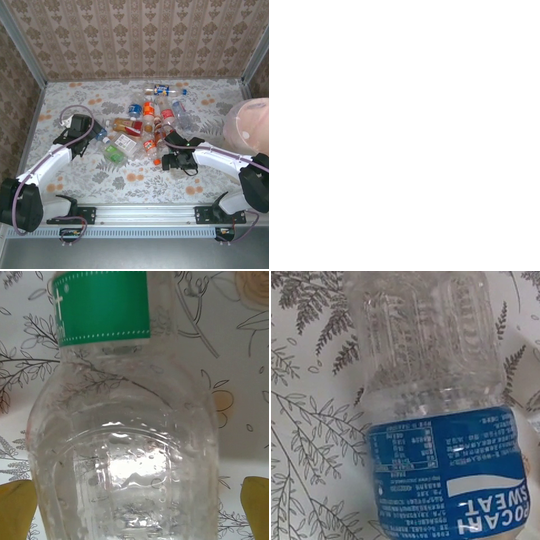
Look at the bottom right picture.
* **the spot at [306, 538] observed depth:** 19.6 centimeters
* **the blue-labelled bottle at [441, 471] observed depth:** 15.9 centimeters
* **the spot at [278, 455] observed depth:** 19.5 centimeters
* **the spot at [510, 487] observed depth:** 16.6 centimeters
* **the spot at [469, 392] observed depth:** 17.1 centimeters
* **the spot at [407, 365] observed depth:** 17.0 centimeters
